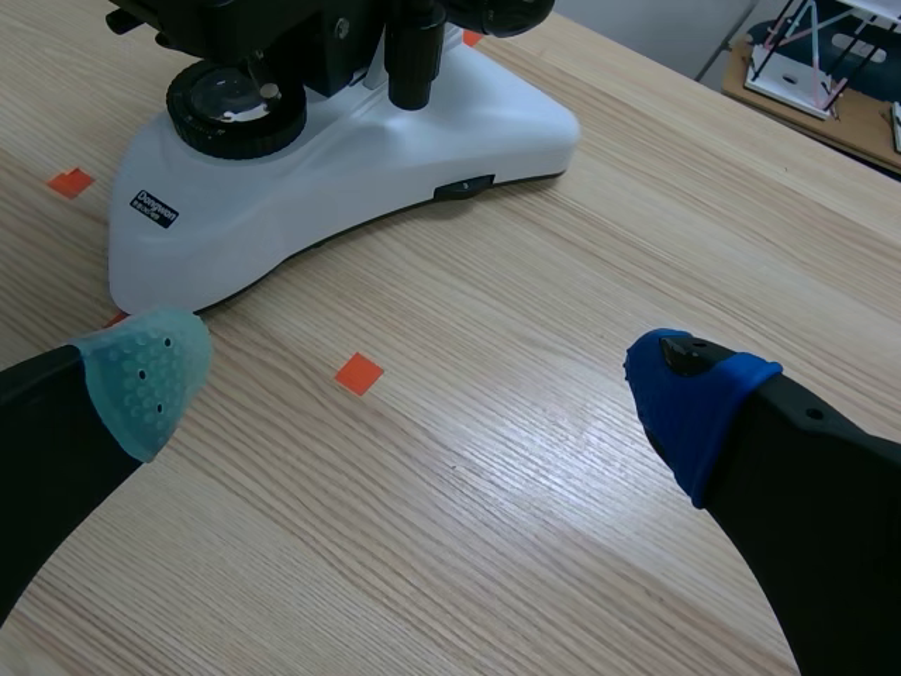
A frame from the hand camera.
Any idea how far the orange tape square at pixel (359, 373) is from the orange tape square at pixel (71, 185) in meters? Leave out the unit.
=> 0.215
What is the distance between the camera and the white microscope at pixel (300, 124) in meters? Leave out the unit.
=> 0.273
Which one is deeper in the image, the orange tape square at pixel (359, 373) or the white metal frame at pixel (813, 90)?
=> white metal frame
